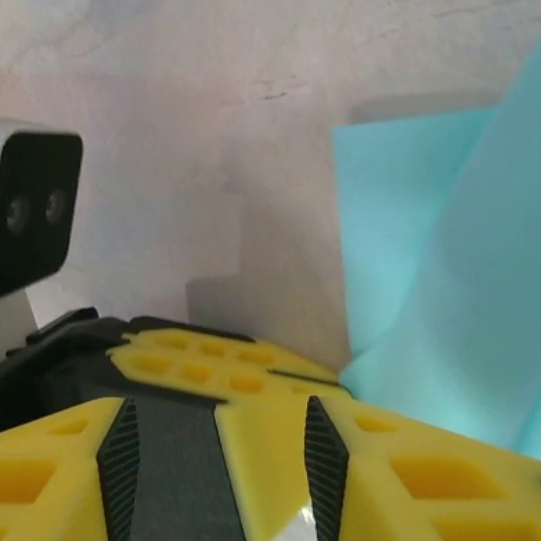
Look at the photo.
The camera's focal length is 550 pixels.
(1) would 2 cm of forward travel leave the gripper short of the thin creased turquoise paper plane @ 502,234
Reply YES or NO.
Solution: YES
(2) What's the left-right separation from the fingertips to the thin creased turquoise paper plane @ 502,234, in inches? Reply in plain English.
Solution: The lateral offset of the thin creased turquoise paper plane @ 502,234 from the gripper fingertips is 2.3 in right.
